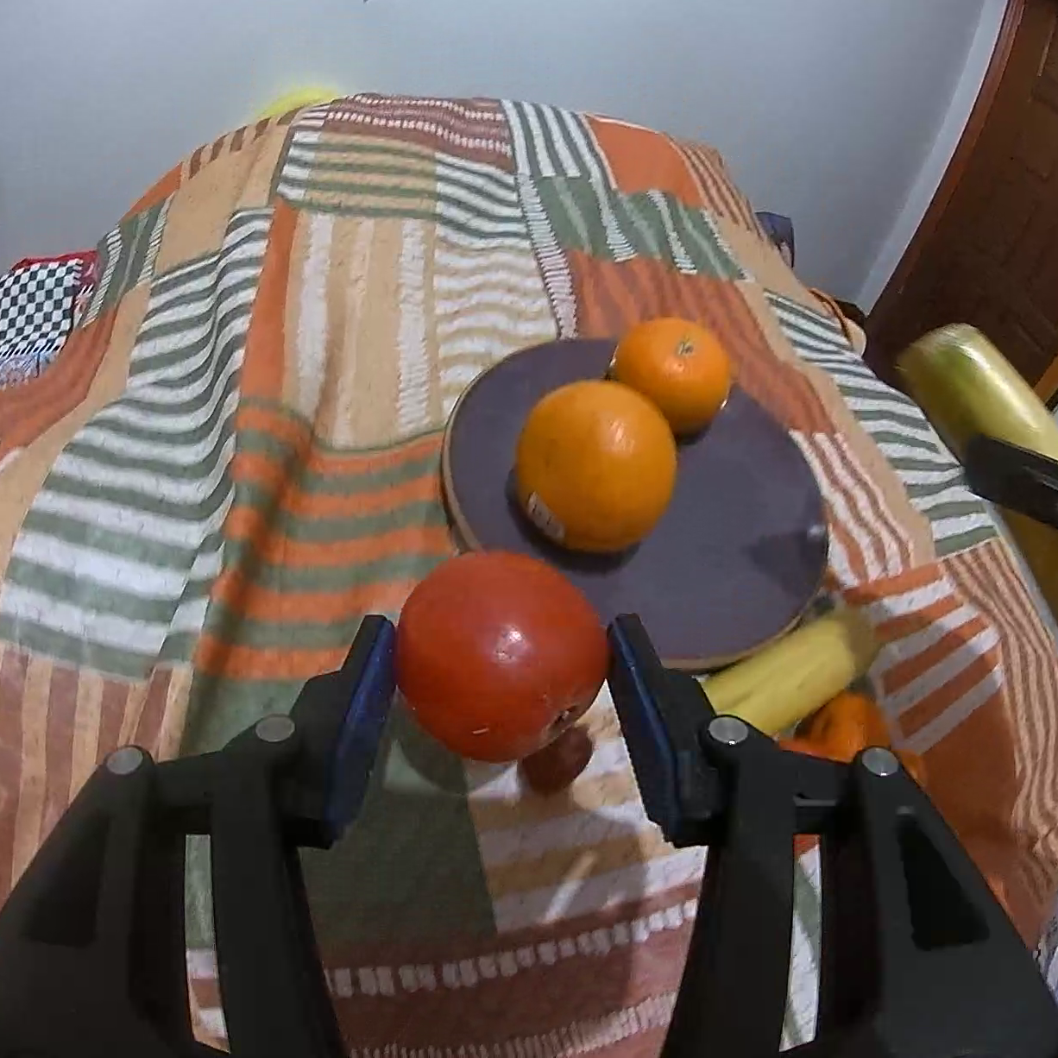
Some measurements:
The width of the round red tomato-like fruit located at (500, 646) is 4 centimetres.
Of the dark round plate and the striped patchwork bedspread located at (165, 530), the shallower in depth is the striped patchwork bedspread.
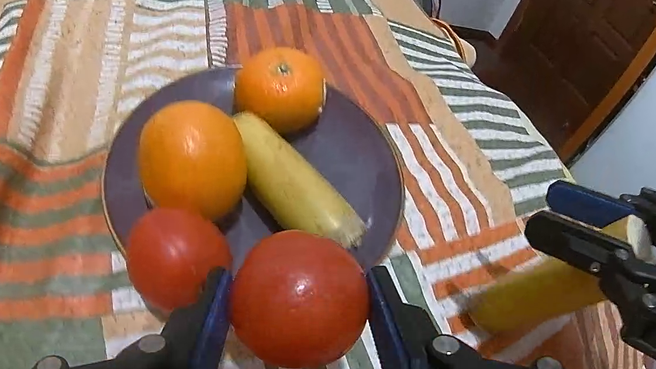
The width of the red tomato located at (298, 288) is 4 centimetres.
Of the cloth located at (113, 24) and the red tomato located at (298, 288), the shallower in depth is the red tomato.
